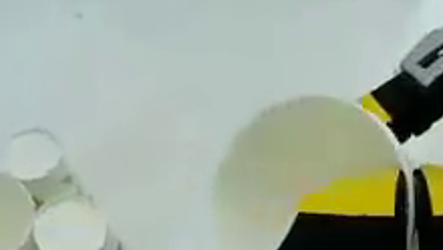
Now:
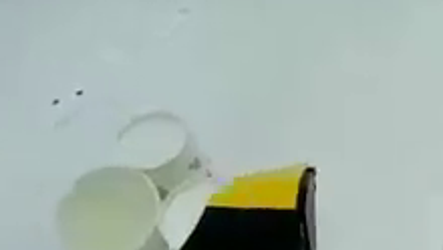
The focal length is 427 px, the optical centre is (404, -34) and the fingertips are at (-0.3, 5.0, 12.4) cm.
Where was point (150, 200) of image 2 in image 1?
[26, 208]
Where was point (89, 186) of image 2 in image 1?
out of view
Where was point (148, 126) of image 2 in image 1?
[29, 138]
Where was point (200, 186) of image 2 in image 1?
[68, 202]
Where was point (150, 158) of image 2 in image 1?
[29, 169]
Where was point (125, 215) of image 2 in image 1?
[6, 218]
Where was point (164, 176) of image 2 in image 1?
[40, 187]
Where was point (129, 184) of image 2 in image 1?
[10, 191]
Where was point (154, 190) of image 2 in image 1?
[29, 199]
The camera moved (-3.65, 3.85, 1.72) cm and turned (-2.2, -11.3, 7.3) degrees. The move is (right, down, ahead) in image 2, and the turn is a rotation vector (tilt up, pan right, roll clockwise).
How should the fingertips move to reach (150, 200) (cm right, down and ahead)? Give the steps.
In image 1: (26, 208)
Lens distortion: too large to triangulate
Depth ~ 17.8 cm
Right of the camera ~ -14.0 cm
Down from the camera ~ 12.9 cm
Offset = (right, down, depth) - fingertips = (-14.0, 12.9, 17.8) - (-0.3, 5.0, 12.4) = (-13.7, 7.9, 5.4) cm
Between the fingers? no
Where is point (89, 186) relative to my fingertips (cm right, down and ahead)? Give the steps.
In image 1: out of view, so can't triangulate
Depth ~ 17.4 cm
Right of the camera ~ -18.5 cm
Down from the camera ~ 12.9 cm
Offset = (right, down, depth) - fingertips = (-18.5, 12.9, 17.4) - (-0.3, 5.0, 12.4) = (-18.2, 7.9, 5.0) cm
Between the fingers? no
